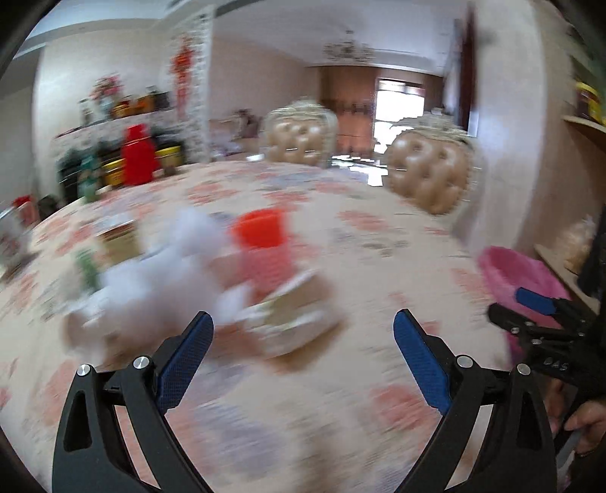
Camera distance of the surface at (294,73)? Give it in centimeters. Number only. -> 419.9
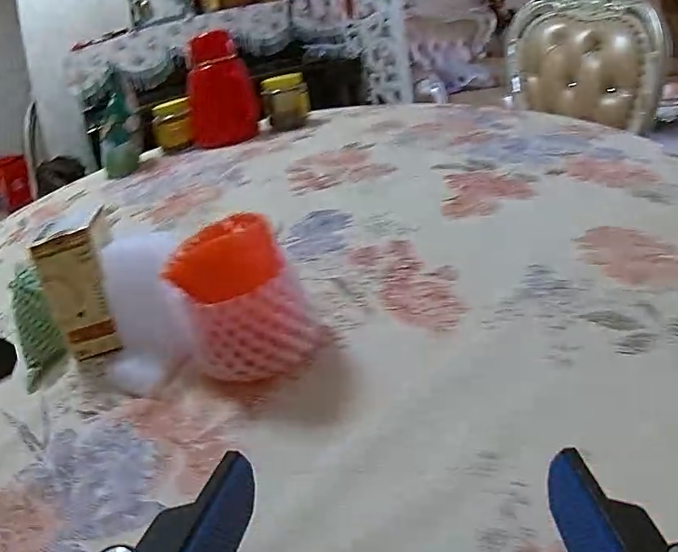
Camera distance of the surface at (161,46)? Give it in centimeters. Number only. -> 237.3
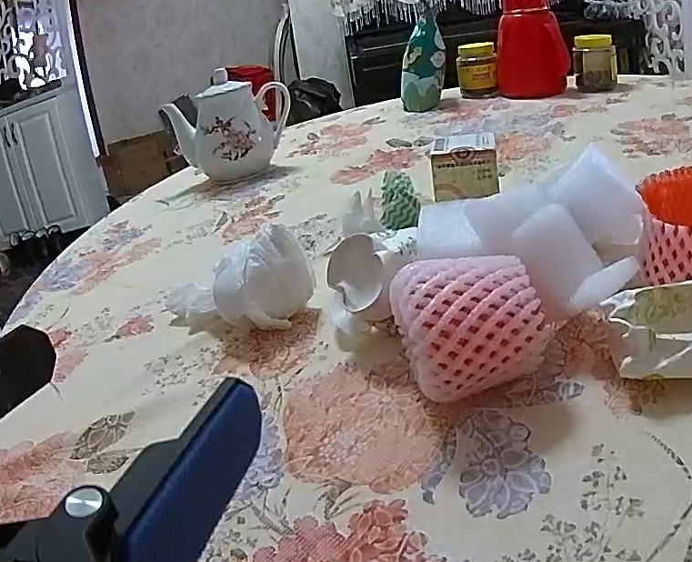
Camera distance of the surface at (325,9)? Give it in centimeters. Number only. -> 279.0
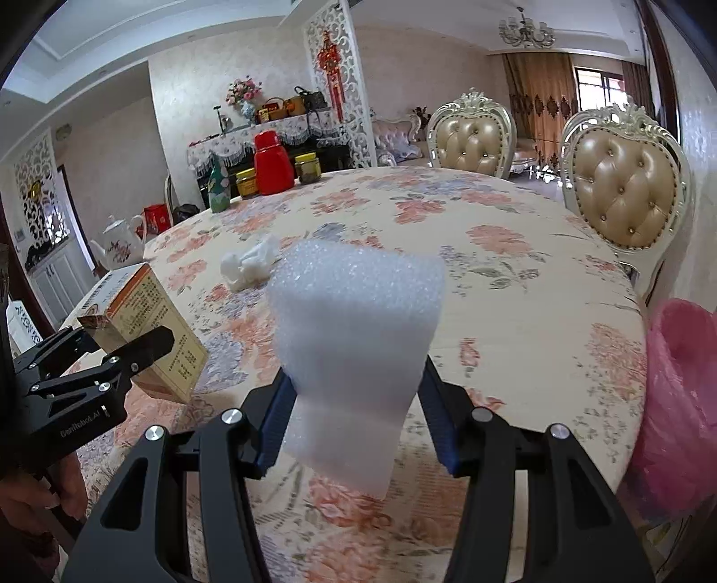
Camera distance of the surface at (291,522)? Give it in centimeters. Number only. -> 11.8
